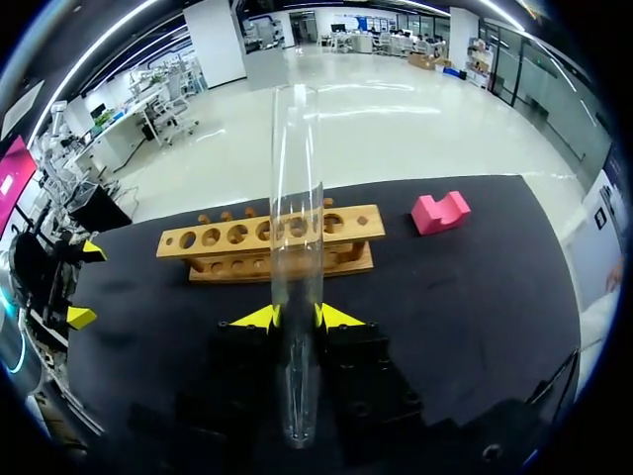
<question>what is distance between the wooden rack at (223, 261) and the tube at (297, 188)
Use centimetres. A rough figure will do.</question>
<answer>The distance is about 20cm.</answer>
<question>what is distance between point (387, 251) and point (206, 180)
Use centimetres. A rough figure will do.</question>
<answer>The distance is about 177cm.</answer>
<question>what is distance between point (372, 119) and point (316, 252)
Use centimetres. A rough figure will do.</question>
<answer>The distance is about 238cm.</answer>
<question>what is distance between point (301, 179) and point (154, 370)
Use centimetres. A rough figure will do.</question>
<answer>The distance is about 31cm.</answer>
<question>depth of the tube at (297, 188)
Use centimetres. A rough figure will do.</question>
<answer>It's roughly 10cm from the lens.</answer>
<question>From the camera, how far is point (206, 180) (centimetres)? A rough figure will do.</question>
<answer>Roughly 167cm.</answer>
